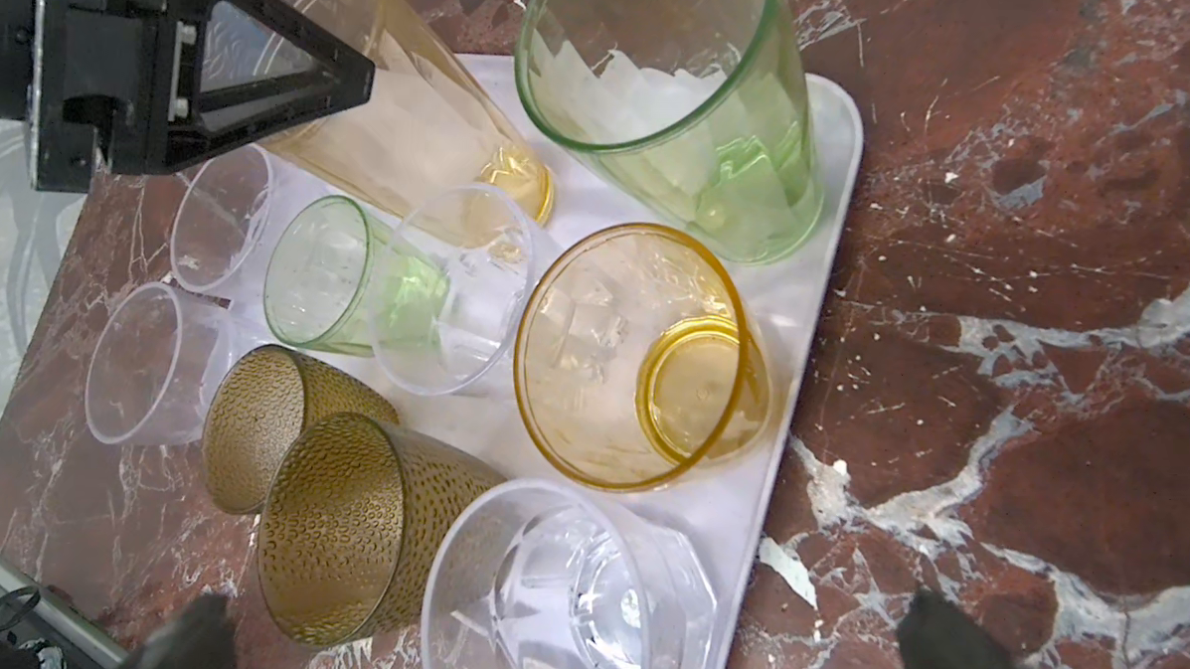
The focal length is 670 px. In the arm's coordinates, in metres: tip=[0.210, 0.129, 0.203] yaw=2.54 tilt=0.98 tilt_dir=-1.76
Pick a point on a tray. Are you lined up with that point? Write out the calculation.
Tray: pixel (714, 502)
Spot straight below the gripper: (832, 581)
Gap right in the image ≈ -0.043 m
Gap up in the image ≈ 0.027 m
Image right, in the arm's axes = (cos(yaw), sin(yaw)) = (cos(2.54), sin(2.54)) = (-0.824, 0.566)
Image up, in the arm's axes = (-sin(yaw), cos(yaw)) = (-0.566, -0.824)
Move = gap right × image right + gap up × image up = -0.043 × (-0.824, 0.566) + 0.027 × (-0.566, -0.824) = (0.020, -0.047) m
Target = tip + move = (0.210, 0.129) + (0.020, -0.047) = (0.230, 0.082) m
Length of the move = √(0.020² + (-0.047)²) = 0.051 m
Lined up (within 0.02 m)? 0.051 ≥ 0.02, so no
